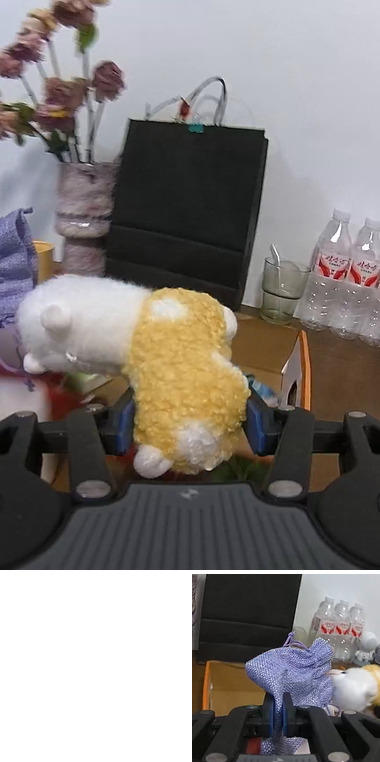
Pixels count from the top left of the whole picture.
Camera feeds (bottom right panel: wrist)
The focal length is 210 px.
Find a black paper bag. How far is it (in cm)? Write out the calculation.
Location: (251, 604)
Endpoints: (202, 602), (294, 616)
Size in pixels = √((294 - 202)² + (616 - 602)²) = 93 px
Physical size ≈ 25.3 cm
Distance = focal length × physical size / size in pixels = 210 × 25.3 / 93 = 57.1 cm
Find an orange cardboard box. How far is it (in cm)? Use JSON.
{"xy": [223, 682], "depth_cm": 45.1}
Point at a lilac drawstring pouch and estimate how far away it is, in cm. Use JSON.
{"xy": [293, 674], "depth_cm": 14.7}
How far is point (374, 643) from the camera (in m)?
0.744
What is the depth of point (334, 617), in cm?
70.0
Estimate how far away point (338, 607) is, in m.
0.713
